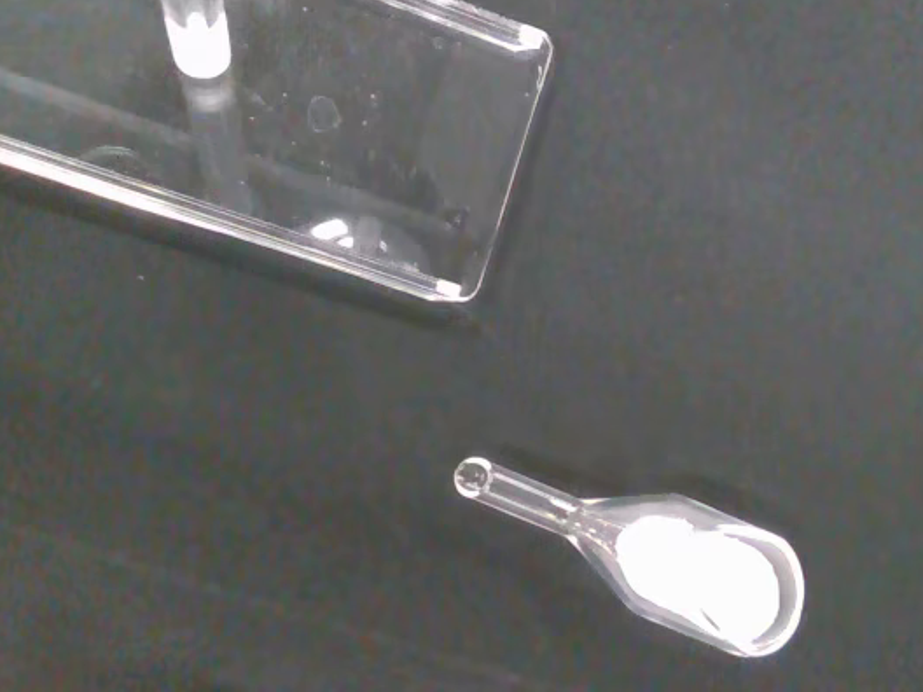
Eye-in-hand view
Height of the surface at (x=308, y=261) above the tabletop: 0.0 centimeters
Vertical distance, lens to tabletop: 31.3 centimeters
